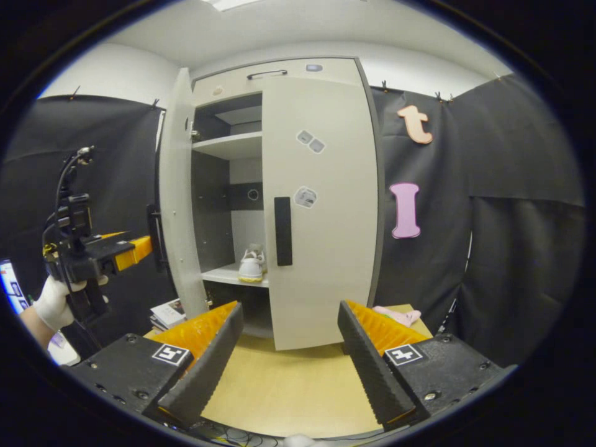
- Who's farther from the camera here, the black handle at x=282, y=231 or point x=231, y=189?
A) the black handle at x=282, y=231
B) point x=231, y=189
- B) point x=231, y=189
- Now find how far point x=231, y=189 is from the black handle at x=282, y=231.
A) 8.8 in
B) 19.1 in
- B) 19.1 in
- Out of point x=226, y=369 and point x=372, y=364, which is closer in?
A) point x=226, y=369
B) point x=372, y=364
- B) point x=372, y=364
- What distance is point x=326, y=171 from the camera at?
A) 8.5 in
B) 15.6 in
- B) 15.6 in
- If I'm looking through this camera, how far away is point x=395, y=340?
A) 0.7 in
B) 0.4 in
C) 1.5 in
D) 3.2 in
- D) 3.2 in
